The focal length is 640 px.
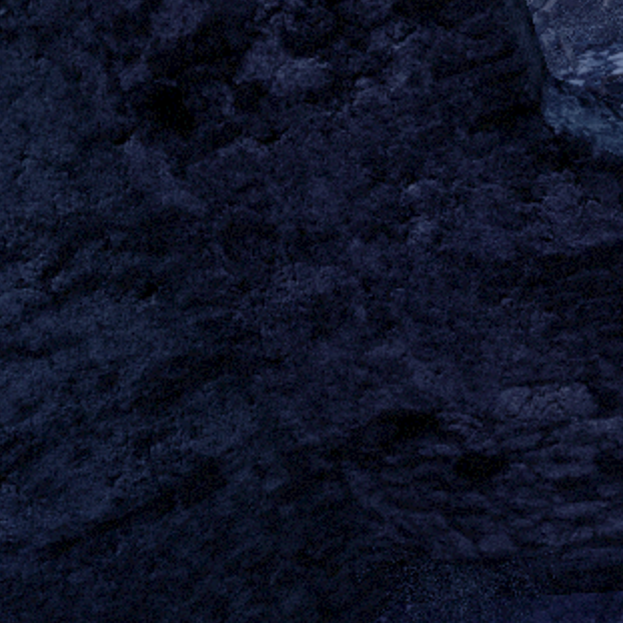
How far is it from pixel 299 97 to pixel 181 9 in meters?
0.47

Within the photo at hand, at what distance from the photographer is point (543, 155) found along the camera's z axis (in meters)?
2.00

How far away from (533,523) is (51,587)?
212 centimetres

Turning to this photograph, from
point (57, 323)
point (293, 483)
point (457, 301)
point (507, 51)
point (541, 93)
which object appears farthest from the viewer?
point (293, 483)

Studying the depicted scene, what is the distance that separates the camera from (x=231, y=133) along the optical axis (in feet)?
7.61

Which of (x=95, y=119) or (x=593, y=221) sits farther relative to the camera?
(x=95, y=119)

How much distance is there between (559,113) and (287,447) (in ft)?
6.39

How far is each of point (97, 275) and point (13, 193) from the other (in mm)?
406

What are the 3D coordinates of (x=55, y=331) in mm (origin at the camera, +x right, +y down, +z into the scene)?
(-946, 60, 2672)

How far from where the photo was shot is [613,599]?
121 inches

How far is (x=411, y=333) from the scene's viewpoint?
8.41ft

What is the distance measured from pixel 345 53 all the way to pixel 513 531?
232 cm

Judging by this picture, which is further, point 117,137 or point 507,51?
point 117,137

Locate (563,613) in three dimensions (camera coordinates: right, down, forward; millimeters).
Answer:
(1267, 1493, 3140)

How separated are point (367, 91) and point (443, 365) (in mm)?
1147

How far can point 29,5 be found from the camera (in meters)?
2.28

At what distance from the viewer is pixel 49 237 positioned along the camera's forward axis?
100 inches

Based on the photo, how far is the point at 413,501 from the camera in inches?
124

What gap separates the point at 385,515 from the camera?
3.26 m

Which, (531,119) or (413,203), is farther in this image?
(413,203)

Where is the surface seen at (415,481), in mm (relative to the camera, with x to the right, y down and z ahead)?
(511, 791, 3050)

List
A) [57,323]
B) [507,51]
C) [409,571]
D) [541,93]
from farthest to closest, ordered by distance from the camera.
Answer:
[409,571] > [57,323] > [541,93] > [507,51]

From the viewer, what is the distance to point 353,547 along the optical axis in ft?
11.3
